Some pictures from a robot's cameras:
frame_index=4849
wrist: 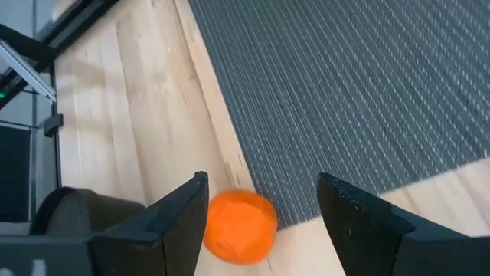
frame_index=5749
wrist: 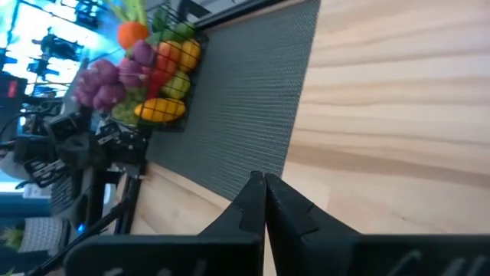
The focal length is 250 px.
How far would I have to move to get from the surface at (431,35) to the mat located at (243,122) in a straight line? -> ~0.296 m
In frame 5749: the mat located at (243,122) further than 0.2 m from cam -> yes
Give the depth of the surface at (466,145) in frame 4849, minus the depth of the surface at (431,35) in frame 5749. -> -0.069 m
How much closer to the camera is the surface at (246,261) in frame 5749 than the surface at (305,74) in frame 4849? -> 0.244 m
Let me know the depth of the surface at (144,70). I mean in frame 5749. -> ~0.513 m
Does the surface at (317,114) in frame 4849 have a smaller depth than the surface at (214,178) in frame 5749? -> yes
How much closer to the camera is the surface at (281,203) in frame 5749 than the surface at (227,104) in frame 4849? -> 0.244 m
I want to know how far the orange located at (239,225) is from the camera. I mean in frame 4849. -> ~0.213 m
